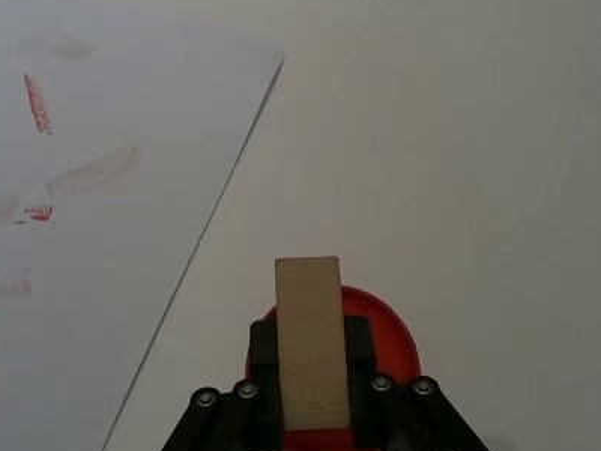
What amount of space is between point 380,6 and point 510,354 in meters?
0.172

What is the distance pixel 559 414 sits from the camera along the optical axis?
0.226 metres

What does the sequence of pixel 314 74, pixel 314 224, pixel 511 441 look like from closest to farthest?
pixel 511 441, pixel 314 224, pixel 314 74

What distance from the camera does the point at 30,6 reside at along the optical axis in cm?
29.2

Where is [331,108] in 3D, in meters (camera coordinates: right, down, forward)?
(0.014, -0.054, 0.269)

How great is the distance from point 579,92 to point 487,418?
0.499ft

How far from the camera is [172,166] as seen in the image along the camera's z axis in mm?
261

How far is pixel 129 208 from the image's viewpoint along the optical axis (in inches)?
10.02

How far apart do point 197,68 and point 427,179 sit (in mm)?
119

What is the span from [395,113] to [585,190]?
88 millimetres

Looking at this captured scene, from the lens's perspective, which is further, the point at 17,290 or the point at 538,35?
the point at 538,35

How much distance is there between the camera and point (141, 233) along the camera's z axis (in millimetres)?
251

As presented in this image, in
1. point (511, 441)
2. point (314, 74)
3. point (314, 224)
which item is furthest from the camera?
point (314, 74)

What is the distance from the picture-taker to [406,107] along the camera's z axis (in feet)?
0.882

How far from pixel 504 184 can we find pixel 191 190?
136 millimetres

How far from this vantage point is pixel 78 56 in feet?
0.922

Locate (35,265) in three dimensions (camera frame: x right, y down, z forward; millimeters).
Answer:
(-110, 16, 246)

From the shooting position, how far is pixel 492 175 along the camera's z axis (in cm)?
25.8

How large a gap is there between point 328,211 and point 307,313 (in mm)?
94

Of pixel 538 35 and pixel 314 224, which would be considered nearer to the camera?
pixel 314 224

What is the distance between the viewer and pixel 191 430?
0.143 meters

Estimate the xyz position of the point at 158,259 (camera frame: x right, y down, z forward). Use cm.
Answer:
(-5.9, 1.4, 24.7)
